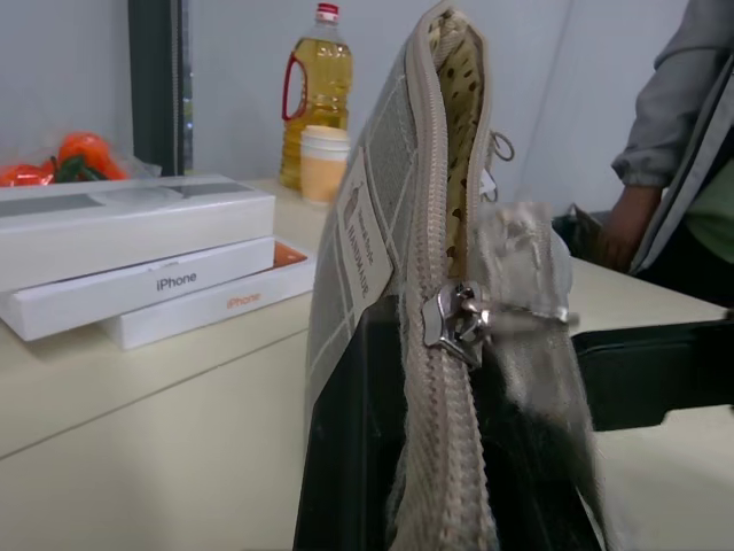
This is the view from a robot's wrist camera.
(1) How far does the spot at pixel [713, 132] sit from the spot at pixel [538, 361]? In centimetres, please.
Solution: 75cm.
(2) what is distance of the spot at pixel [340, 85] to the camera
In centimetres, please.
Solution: 66cm.
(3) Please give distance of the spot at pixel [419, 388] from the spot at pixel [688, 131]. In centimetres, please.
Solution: 82cm.
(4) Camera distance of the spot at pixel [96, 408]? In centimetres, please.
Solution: 24cm.
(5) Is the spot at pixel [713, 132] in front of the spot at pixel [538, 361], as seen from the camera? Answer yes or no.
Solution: No.
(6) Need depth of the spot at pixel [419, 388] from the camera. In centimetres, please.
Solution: 6cm.
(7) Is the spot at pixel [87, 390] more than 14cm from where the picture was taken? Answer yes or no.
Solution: Yes.
